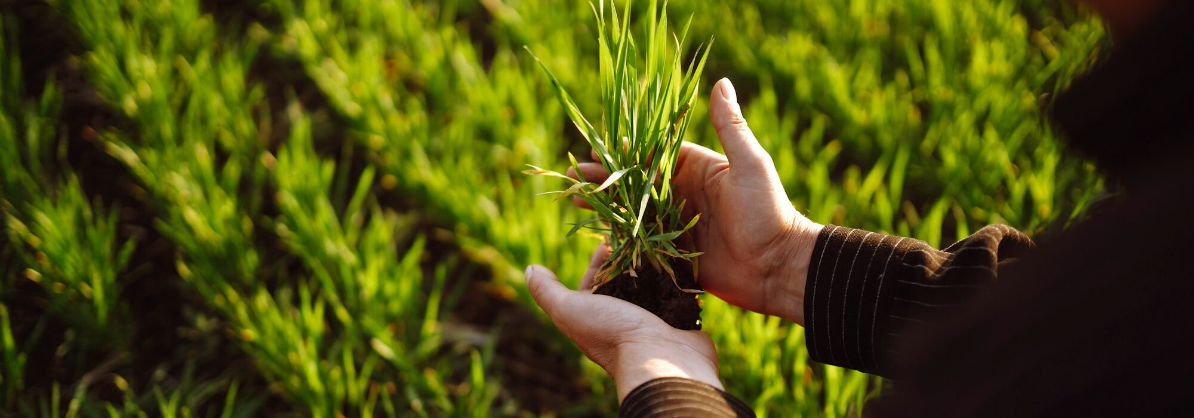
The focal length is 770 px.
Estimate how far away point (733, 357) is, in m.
0.527
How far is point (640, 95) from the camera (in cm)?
40.8
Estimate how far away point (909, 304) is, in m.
0.410
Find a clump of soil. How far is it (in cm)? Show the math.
Location: (660, 294)
Edge pixels: (602, 284), (699, 304)
Apparent span = √((699 − 602)² + (304 − 284)²) = 99 px
Physical span ≈ 6.0 cm
Distance from the camera = focal length × physical span / apparent span = 770 × 6.0 / 99 = 46.7 cm
